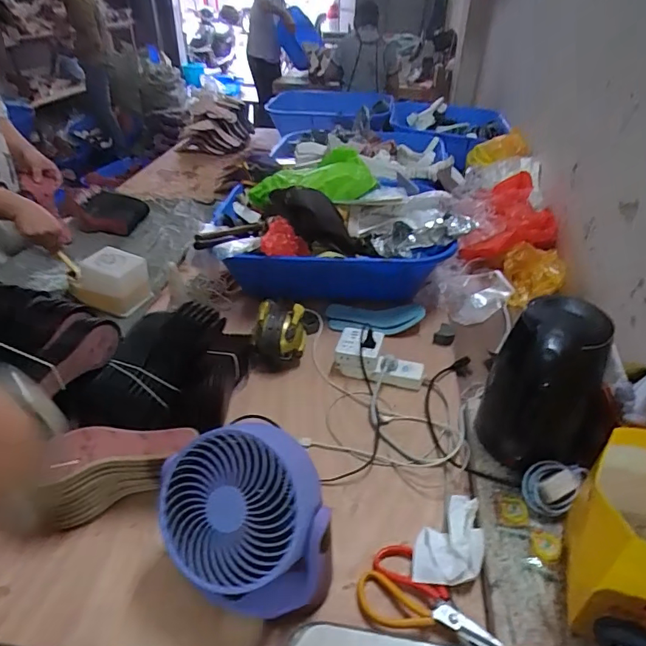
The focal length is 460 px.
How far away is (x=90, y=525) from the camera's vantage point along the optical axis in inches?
26.86

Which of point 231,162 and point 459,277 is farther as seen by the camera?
point 231,162

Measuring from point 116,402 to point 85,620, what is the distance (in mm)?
317

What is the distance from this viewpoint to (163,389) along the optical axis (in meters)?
0.743

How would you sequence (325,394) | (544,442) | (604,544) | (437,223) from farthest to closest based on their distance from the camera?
(437,223) → (325,394) → (544,442) → (604,544)

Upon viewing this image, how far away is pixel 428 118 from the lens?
2.180 meters

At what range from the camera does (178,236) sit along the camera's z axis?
139.3cm

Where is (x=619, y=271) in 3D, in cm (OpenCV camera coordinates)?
(60.5, -10.5, 93.7)

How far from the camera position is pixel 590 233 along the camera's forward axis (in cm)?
110.2

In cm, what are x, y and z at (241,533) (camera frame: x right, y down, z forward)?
(-8.9, 23.1, 50.6)

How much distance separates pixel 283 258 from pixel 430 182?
62.2 cm

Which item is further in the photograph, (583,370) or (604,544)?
(583,370)

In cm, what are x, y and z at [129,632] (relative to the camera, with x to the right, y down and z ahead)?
(-23.8, 38.0, 56.9)

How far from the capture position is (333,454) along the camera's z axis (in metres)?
0.781

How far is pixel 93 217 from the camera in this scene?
1.424 m

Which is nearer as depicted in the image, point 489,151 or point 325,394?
point 325,394

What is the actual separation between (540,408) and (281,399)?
0.478 meters

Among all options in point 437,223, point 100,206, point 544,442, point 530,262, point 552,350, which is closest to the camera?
point 552,350

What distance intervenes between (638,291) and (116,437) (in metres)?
0.942

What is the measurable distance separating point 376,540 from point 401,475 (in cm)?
12.4

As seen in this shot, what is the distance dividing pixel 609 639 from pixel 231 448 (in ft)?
1.388

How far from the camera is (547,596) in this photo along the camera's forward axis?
1.865ft

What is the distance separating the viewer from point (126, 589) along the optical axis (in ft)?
1.994
